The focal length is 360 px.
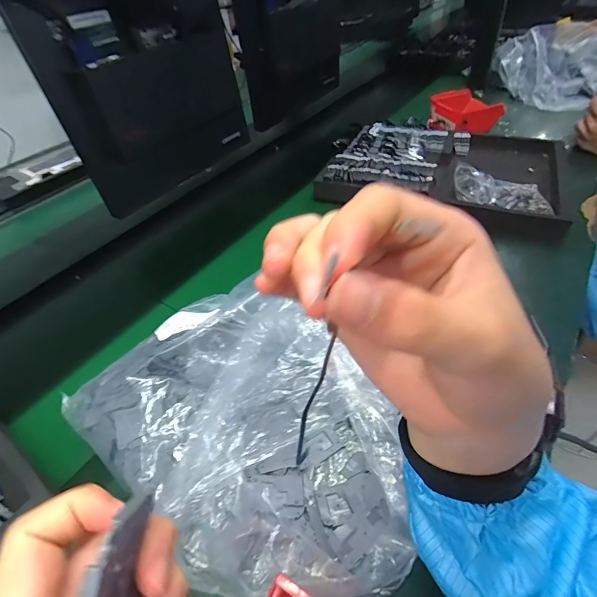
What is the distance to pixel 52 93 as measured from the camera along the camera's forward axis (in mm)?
501

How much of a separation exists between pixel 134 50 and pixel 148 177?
190mm

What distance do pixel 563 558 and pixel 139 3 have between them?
0.76m

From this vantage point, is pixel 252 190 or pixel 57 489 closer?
pixel 57 489

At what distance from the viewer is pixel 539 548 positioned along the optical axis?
184 millimetres

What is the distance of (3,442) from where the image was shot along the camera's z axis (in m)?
0.36

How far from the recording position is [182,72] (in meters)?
0.63

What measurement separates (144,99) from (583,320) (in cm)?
95.0

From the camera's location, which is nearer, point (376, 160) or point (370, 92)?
point (376, 160)

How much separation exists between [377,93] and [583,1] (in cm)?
77.4

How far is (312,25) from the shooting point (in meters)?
0.82

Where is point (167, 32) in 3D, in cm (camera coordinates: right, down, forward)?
(-20.9, -42.7, 57.1)

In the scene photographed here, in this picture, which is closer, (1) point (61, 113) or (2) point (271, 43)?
(1) point (61, 113)

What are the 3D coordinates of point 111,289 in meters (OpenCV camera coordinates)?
(-0.337, -0.016, 0.641)

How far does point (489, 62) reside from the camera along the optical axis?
3.041ft

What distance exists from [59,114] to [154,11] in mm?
209

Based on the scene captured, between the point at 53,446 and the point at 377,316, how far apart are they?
454 mm

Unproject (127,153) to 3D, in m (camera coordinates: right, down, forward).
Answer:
(-0.287, -0.242, 0.596)

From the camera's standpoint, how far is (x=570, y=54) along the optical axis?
0.81 metres

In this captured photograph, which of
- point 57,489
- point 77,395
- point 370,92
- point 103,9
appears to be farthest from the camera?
point 370,92

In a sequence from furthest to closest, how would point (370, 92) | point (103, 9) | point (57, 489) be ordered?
1. point (370, 92)
2. point (103, 9)
3. point (57, 489)

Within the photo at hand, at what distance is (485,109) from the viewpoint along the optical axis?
2.394 ft

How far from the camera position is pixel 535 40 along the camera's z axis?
2.862 ft
